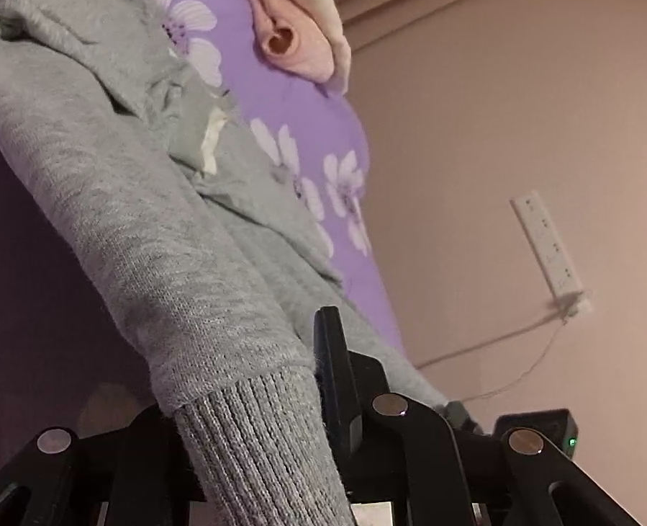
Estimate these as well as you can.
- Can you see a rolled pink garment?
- yep
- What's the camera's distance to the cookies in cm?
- I don't see any cookies in this image.
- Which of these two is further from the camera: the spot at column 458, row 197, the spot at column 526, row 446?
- the spot at column 458, row 197
